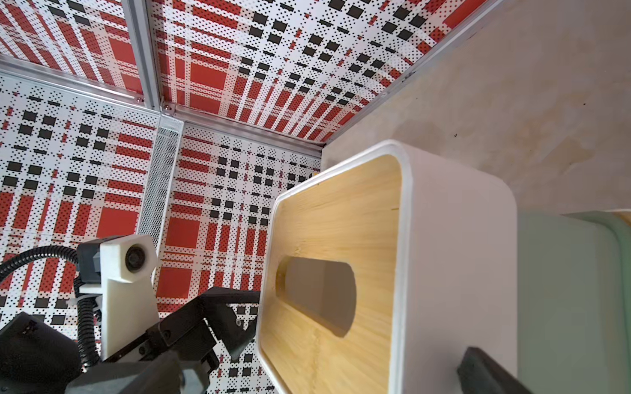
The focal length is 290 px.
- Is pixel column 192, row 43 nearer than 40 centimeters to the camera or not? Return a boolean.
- False
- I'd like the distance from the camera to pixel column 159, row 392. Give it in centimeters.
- Roughly 8.4 centimeters.
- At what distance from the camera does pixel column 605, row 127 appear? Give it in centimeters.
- The depth is 25.9 centimeters.
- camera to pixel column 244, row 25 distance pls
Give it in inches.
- Depth: 19.7 inches.
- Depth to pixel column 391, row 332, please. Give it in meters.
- Around 0.094 meters.
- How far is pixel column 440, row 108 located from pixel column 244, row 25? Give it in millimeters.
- Estimated: 349 millimeters.
